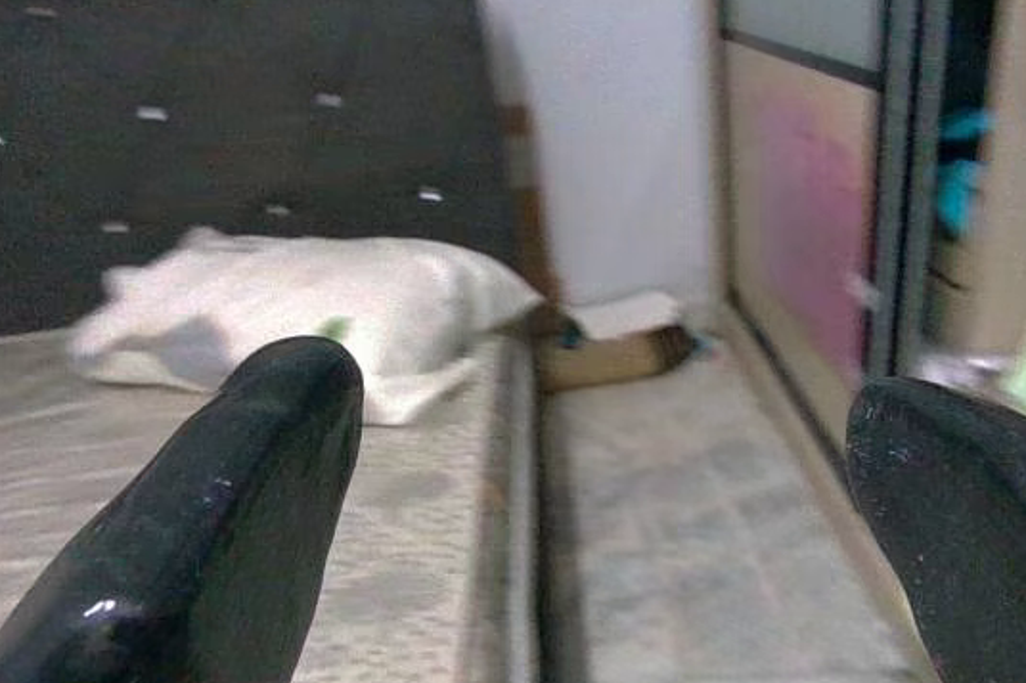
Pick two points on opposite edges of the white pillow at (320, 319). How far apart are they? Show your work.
True size ≈ 55.5 cm
Endpoints: (105, 286), (478, 344)
Size in pixels = √((478 - 105)² + (344 - 286)²) = 377 px
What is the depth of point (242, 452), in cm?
7.0
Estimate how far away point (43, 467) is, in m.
0.931
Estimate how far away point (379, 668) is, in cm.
61.3
